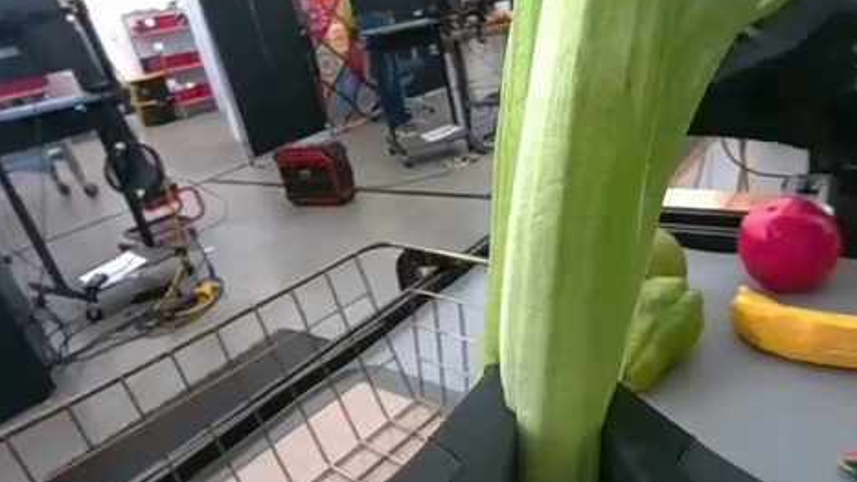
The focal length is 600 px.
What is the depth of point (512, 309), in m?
0.081
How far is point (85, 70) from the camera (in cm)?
273.8
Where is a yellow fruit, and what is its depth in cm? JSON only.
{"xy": [808, 335], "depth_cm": 41.8}
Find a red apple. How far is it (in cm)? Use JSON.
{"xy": [788, 236], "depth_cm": 49.5}
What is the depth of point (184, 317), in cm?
270.8
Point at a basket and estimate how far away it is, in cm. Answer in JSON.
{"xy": [319, 390], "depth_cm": 50.4}
